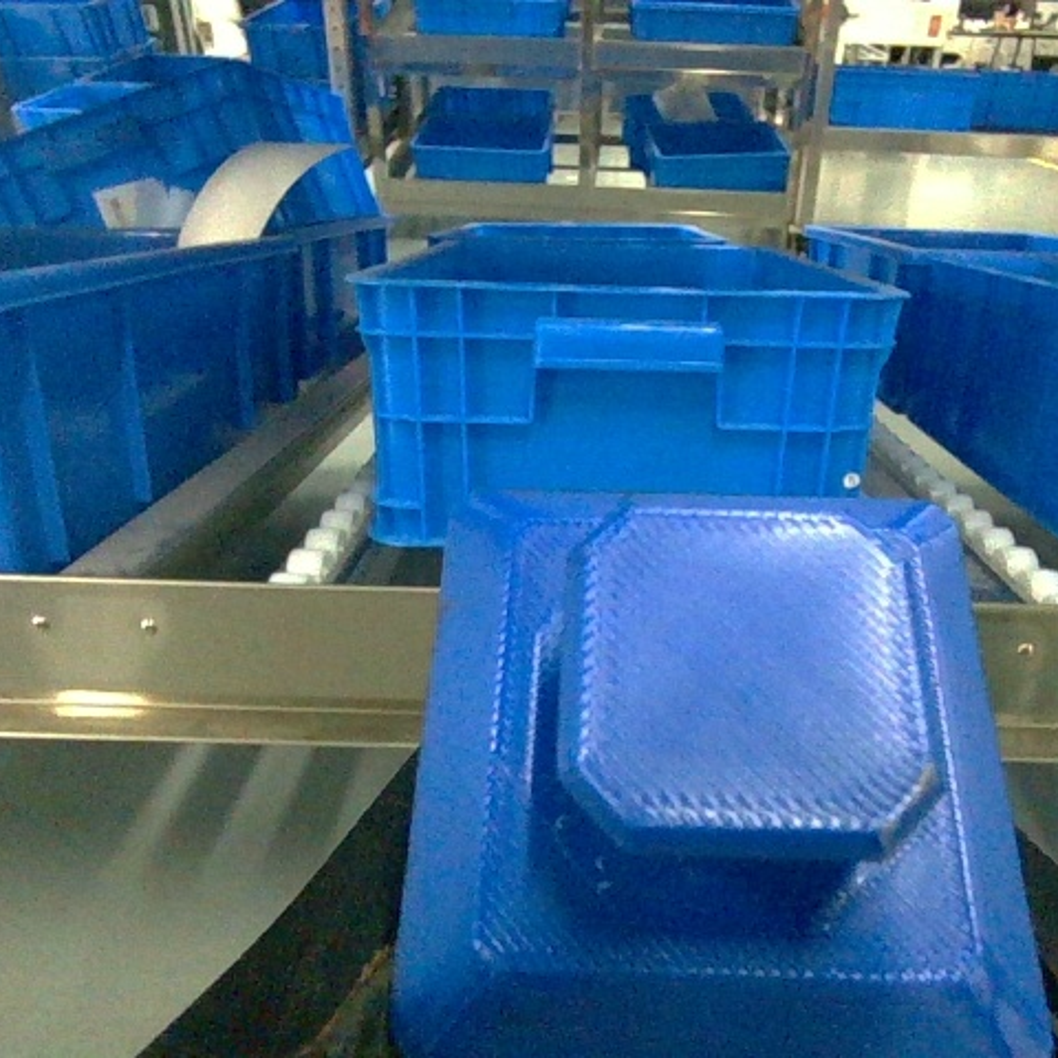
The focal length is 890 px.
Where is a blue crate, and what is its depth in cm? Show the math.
Location: (587, 364)
Edge pixels: (375, 397), (885, 357)
Span in the image = √((885 − 375)² + (397 − 357)²) = 512 px
True span ≈ 28.7 cm
Distance from the camera = focal length × true span / span in the image = 890 × 28.7 / 512 = 49.9 cm
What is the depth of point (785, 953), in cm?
6.1
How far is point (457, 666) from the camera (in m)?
0.07
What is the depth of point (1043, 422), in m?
0.62
